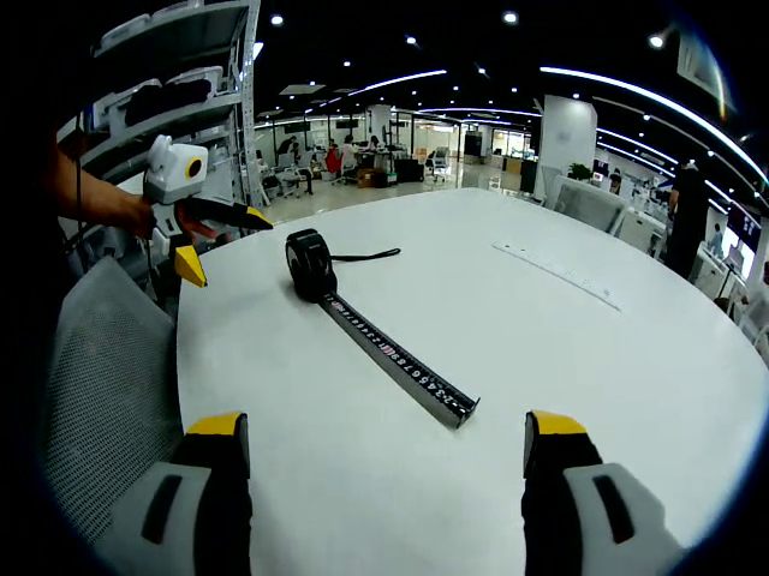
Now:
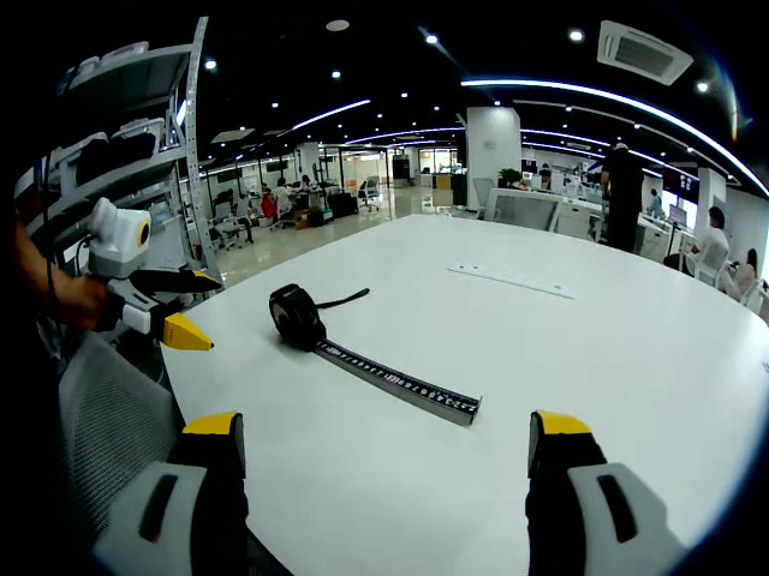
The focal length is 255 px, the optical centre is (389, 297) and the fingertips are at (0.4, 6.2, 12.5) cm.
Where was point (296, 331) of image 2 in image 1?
[304, 279]
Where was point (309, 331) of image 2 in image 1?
[318, 281]
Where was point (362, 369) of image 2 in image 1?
[360, 331]
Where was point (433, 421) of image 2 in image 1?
[414, 413]
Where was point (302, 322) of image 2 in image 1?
[311, 269]
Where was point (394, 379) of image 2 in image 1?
[389, 351]
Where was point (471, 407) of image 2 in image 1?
[464, 408]
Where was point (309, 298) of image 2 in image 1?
[325, 245]
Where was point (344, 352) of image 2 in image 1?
[348, 309]
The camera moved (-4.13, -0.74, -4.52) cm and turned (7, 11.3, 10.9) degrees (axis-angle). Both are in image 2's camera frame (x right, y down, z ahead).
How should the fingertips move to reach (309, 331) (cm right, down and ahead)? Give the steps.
In image 1: (318, 281)
Lens distortion: small
Corrected for the turn = (318, 281) rotated by (-7, -11.3, -10.9) degrees = (261, 332)
Shift in x = 261 − 309 = -48 px
Pixels from centre = 261 − 389 = -128 px
Depth = (focal length × move right − pixels from centre × move ahead) ÷ shift = (255 × (-4.13) − (-128) × (-4.52)) ÷ (-48) = (-1053.15 − 578.56) ÷ (-48) = -1631.71 ÷ (-48) = 34.0 cm
Right of the camera ≈ -11.2 cm
Down from the camera ≈ 4.8 cm
From the fingertips = (right, down, depth) − fingertips = (-11.2, 4.8, 34.0) − (0.4, 6.2, 12.5) = (-11.6, -1.4, 21.5) cm
Between the fingers? no
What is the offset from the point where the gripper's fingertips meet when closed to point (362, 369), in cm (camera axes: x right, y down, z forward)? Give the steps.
In image 1: (360, 331)
Lens distortion: small
Corrected for the turn = (360, 331) rotated by (-7, -11.3, -10.9) degrees = (317, 376)
Shift in x = 317 − 362 = -45 px
Pixels from centre = 317 − 389 = -72 px
Depth = (focal length × move right − pixels from centre × move ahead) ÷ shift = (255 × (-4.13) − (-72) × (-4.52)) ÷ (-45) = (-1053.15 − 325.44) ÷ (-45) = -1378.59 ÷ (-45) = 30.6 cm
Right of the camera ≈ -3.4 cm
Down from the camera ≈ 8.9 cm
From the fingertips = (right, down, depth) − fingertips = (-3.4, 8.9, 30.6) − (0.4, 6.2, 12.5) = (-3.8, 2.7, 18.1) cm
Between the fingers? no
